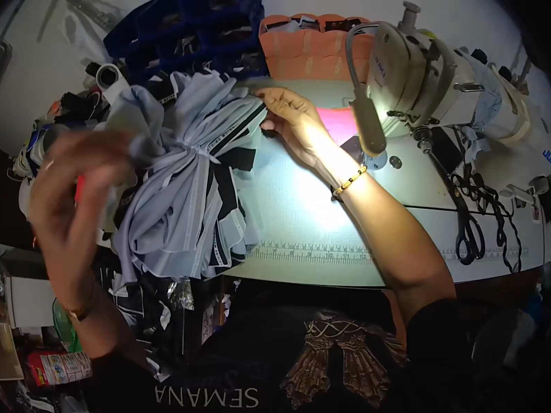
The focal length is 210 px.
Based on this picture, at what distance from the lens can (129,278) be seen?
0.164m

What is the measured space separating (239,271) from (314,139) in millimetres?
213

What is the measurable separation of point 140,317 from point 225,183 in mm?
648

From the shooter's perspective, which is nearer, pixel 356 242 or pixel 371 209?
pixel 371 209

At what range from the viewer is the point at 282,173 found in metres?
0.331

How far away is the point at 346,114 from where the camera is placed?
0.350 metres

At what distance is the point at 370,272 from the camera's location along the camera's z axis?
27.5 cm

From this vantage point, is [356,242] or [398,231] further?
[356,242]

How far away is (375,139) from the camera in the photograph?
0.144m

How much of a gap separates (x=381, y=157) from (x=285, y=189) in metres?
0.174

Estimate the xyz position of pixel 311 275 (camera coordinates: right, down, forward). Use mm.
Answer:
(52, 96, 283)

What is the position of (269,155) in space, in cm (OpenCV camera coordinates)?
(-0.9, -8.3, 33.8)

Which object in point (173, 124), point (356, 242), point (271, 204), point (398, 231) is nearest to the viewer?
point (173, 124)

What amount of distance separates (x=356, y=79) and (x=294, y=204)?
203 millimetres

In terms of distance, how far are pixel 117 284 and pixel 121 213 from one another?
0.555 meters

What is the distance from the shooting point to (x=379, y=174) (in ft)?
1.016

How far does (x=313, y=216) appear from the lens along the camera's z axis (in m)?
0.309

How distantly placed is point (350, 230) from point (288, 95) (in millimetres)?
210

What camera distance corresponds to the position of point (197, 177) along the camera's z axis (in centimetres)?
20.7

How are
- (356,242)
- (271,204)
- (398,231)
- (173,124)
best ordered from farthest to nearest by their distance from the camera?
(271,204) > (356,242) > (398,231) > (173,124)

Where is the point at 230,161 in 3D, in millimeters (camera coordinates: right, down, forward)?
(-53, -55, 245)

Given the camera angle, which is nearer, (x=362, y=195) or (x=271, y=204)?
(x=362, y=195)

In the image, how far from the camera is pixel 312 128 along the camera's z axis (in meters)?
0.258
